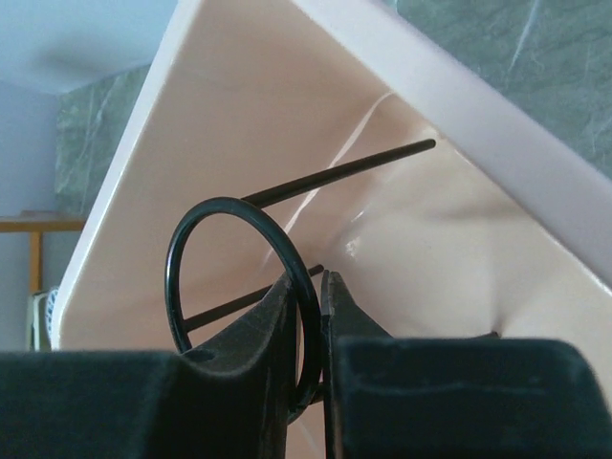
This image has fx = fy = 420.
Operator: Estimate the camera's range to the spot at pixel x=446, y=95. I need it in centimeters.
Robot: 7.6
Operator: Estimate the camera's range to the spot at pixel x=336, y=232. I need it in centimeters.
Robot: 26.4
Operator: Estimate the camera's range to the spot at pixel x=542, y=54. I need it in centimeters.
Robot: 19.2
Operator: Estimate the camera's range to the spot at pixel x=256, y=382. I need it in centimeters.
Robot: 6.4
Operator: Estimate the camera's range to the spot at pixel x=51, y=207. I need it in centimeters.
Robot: 60.1
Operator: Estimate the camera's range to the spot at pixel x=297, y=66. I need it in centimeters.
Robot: 16.0
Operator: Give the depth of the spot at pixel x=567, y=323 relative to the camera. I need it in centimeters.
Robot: 18.3
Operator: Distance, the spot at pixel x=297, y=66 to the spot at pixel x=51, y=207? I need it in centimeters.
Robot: 56.6
